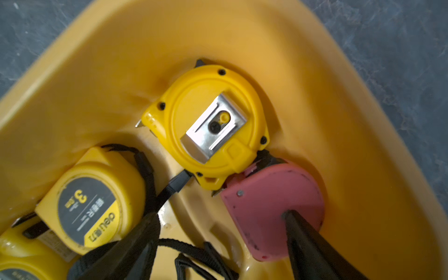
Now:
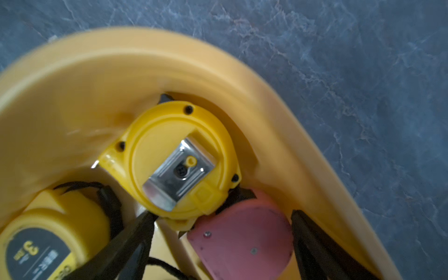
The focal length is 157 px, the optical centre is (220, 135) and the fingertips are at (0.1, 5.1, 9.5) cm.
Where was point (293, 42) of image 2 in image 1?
[336, 29]
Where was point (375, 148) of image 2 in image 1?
[416, 140]
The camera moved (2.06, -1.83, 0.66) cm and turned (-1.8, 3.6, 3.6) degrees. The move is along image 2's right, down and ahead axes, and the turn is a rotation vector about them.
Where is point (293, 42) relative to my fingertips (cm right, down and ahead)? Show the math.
Match in image 1: (336, 29)
Lens distortion: small
With the camera's turn undone = (336, 29) rotated by (1.8, -3.6, -3.6) degrees = (317, 20)
Shift in x = 317 − 293 = 24 px
Pixels from centre = 317 − 220 = 97 px
Depth = (focal length × move right − pixels from centre × move ahead) ÷ shift = (157 × 2.06 − 97 × 0.66) ÷ 24 = (323.42 − 64.02) ÷ 24 = 259.4 ÷ 24 = 10.8 cm
Right of the camera ≈ 5.0 cm
Down from the camera ≈ -6.0 cm
Offset = (right, down, depth) − fingertips = (5.0, -6.0, 10.8) − (0.1, 5.1, 9.5) = (4.9, -11.1, 1.3) cm
Between the fingers? no
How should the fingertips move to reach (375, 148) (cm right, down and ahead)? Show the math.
Match in image 1: (416, 140)
Lens distortion: small
With the camera's turn undone = (416, 140) rotated by (1.8, -3.6, -3.6) degrees = (392, 124)
Shift in y = 124 − 148 = -24 px
Pixels from centre = 124 − 135 = -11 px
Depth = (focal length × move down − pixels from centre × move ahead) ÷ shift = (157 × (-1.83) − (-11) × 0.66) ÷ (-24) = (-287.31 − (-7.26)) ÷ (-24) = -280.05 ÷ (-24) = 11.7 cm
Right of the camera = (x − centre x) × depth ÷ focal length = (375 − 220) × 11.7 ÷ 157 = 11.6 cm
Down from the camera = (y − centre y) × depth ÷ focal length = (148 − 135) × 11.7 ÷ 157 = 1.0 cm
Offset = (right, down, depth) − fingertips = (11.6, 1.0, 11.7) − (0.1, 5.1, 9.5) = (11.5, -4.1, 2.2) cm
Between the fingers? no
